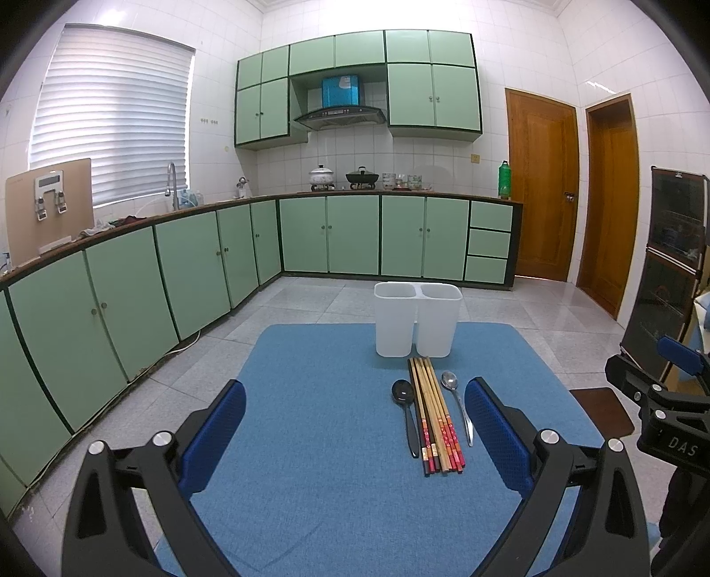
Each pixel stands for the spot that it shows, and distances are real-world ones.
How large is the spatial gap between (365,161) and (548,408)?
2.624 m

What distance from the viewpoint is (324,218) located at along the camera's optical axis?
7.357 ft

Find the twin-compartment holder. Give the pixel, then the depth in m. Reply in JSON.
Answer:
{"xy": [417, 317], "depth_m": 0.458}

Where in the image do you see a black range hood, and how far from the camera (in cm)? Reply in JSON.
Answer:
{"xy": [340, 116], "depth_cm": 196.0}

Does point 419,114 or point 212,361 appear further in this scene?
point 419,114

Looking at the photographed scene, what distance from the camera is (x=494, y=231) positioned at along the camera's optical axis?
194.0 cm

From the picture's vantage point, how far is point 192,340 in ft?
4.797

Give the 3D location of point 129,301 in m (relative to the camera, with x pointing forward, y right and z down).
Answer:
(0.973, -1.078, 0.000)

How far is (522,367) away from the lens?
438 mm

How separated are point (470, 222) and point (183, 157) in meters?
2.401

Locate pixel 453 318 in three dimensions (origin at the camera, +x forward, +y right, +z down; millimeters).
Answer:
(452, 172, 31)

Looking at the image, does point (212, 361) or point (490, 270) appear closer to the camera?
point (212, 361)

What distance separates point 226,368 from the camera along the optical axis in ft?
4.057

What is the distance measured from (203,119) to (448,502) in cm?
277.1

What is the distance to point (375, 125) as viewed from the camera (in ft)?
7.435

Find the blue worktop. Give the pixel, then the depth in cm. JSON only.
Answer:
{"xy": [311, 422], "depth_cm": 35.1}

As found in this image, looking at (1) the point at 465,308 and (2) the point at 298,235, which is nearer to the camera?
(1) the point at 465,308

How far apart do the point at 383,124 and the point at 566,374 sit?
2.554 metres

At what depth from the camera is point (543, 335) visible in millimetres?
1441

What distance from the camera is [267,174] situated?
270.3 cm

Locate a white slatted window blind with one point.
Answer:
[111,120]
